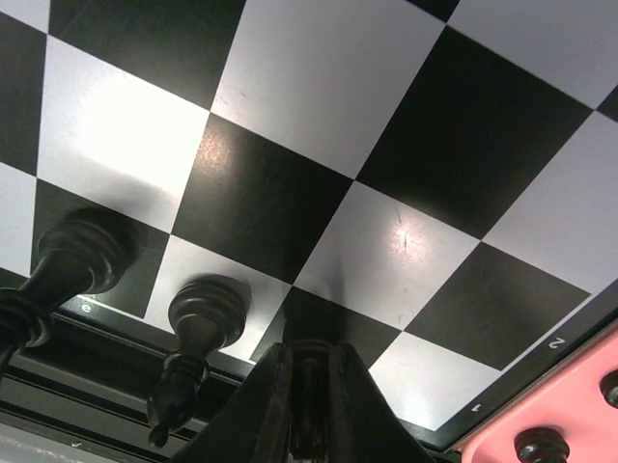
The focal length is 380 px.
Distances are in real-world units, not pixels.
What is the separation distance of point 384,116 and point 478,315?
5.6cm

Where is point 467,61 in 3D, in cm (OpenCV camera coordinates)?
(2.7, -2.9, 6.5)

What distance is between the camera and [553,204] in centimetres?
7.7

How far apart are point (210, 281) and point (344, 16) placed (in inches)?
2.59

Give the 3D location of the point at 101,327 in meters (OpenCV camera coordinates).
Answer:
(-0.060, 0.028, 0.108)

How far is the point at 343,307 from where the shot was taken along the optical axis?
9.6 centimetres

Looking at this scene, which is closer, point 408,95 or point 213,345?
point 408,95

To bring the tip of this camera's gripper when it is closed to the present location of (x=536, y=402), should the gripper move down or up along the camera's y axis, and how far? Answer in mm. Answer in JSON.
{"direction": "down", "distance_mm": 25}

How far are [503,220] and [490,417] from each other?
0.228 ft

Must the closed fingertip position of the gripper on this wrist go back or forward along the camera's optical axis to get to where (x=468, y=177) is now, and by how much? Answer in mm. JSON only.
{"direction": "back", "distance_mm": 20}

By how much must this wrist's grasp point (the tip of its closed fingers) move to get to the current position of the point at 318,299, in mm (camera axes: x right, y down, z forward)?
(1, -17, 0)

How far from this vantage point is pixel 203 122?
0.074 metres

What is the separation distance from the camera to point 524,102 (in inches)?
2.65

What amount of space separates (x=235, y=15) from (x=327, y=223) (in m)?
0.044

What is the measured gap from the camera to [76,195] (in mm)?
85

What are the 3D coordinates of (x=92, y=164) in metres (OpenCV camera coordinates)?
(-0.047, -0.014, 0.081)

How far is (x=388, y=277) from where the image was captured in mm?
90

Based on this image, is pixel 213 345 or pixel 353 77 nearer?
pixel 353 77

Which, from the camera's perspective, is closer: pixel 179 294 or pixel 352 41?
pixel 352 41

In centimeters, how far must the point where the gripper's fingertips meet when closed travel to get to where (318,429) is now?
1.6

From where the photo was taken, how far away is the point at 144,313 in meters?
0.103

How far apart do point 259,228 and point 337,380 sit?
36 millimetres

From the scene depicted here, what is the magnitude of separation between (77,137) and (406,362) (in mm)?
97

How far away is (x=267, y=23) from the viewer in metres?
0.064

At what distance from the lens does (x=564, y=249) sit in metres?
0.082
